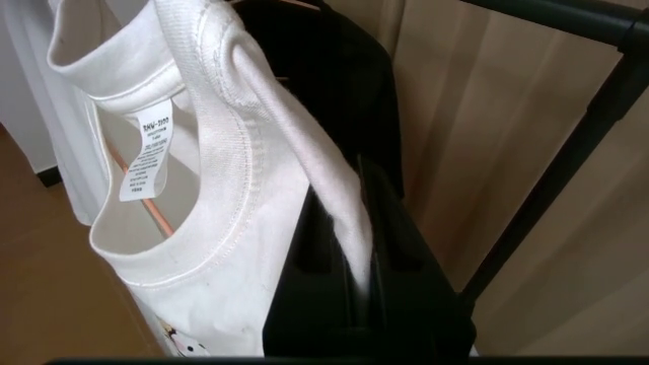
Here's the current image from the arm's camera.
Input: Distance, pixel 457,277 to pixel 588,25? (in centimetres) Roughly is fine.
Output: Looks like 97 cm.
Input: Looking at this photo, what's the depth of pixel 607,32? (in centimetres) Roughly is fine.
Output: Pixel 607,32 sits about 21 cm away.
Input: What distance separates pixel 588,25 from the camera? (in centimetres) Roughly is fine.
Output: Maybe 22 cm.
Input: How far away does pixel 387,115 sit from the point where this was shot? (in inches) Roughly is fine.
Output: 23 in, roughly.
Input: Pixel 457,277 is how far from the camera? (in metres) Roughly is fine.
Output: It's roughly 1.06 m from the lens.
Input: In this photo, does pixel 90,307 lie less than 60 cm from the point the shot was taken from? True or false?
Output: false
